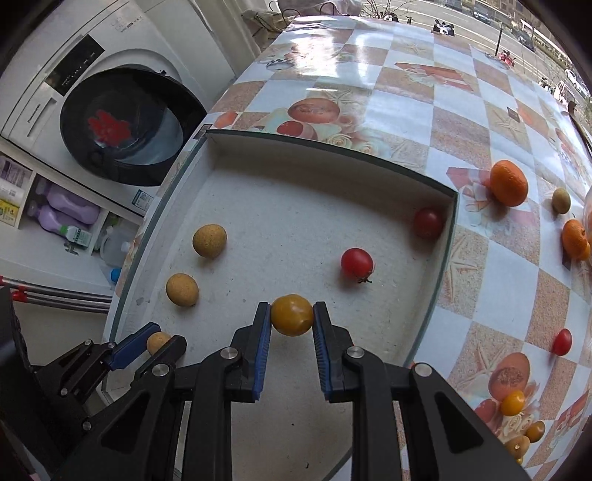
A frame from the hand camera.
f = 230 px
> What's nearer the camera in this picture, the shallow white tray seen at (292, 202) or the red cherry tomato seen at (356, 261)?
The red cherry tomato.
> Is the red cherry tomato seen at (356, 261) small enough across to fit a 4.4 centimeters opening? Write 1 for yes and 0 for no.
1
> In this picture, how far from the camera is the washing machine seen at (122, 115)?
Around 35.8 centimeters.
